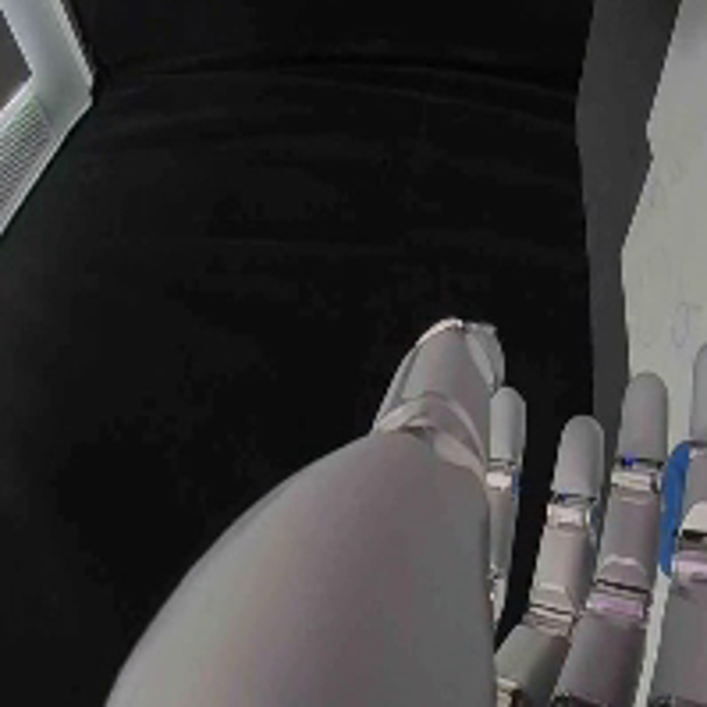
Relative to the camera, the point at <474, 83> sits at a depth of 45.1 inches.
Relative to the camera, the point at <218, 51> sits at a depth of 55.1 inches.
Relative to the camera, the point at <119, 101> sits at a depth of 58.3 inches.
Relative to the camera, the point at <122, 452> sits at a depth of 32.5 inches.
